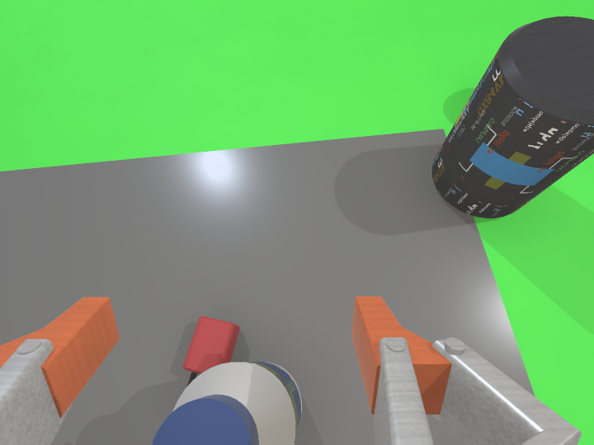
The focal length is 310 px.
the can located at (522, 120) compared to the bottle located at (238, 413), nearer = bottle
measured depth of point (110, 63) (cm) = 33
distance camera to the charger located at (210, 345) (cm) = 19
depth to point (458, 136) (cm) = 21
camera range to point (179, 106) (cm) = 30
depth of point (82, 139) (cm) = 29
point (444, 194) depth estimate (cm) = 24
